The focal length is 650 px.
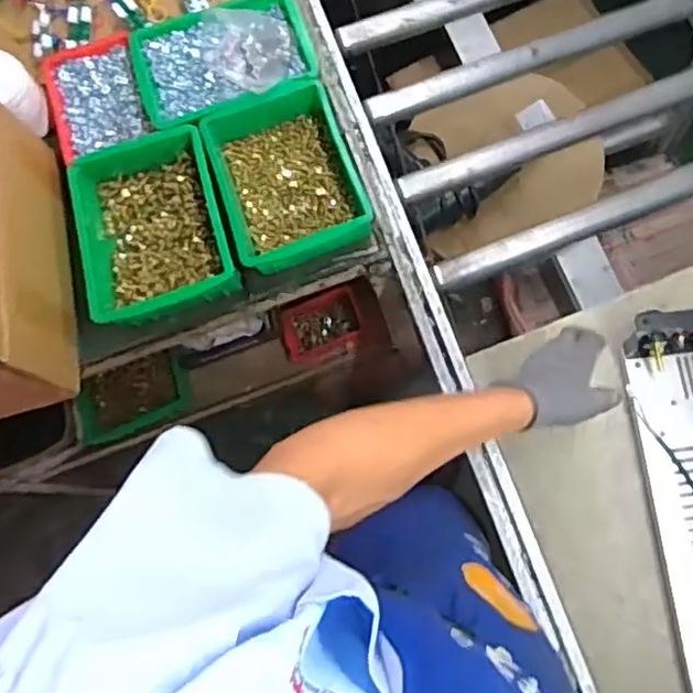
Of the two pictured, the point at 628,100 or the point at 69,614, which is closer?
the point at 69,614

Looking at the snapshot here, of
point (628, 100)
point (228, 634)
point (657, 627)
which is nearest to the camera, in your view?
point (228, 634)

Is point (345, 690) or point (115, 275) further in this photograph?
point (115, 275)

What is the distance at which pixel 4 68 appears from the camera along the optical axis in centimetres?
97.8

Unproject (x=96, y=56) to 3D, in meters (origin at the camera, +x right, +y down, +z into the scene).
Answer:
(-0.370, -0.441, 0.991)

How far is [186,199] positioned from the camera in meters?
0.958

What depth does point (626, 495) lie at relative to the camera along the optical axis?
80.1cm

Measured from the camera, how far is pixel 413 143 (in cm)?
118.3

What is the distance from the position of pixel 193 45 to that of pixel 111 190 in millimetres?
247

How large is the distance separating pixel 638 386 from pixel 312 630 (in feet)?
2.068

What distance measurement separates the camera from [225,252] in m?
0.886

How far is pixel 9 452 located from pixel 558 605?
2.973 feet

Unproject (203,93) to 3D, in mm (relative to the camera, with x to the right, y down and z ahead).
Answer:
(-208, -378, 956)

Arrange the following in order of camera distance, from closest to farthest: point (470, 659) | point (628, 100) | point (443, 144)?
point (470, 659) < point (628, 100) < point (443, 144)

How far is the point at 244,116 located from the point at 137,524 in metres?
0.732

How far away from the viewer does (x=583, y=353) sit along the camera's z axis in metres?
0.677

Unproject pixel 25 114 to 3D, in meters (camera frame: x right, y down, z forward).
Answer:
(-0.452, -0.342, 0.978)

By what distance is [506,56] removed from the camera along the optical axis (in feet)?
3.121

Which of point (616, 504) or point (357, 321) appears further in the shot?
point (357, 321)

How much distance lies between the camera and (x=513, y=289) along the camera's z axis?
1292 millimetres

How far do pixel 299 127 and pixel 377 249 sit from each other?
0.228m

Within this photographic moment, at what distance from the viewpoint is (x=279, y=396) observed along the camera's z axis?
147.9 centimetres

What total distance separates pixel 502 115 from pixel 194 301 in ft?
2.262
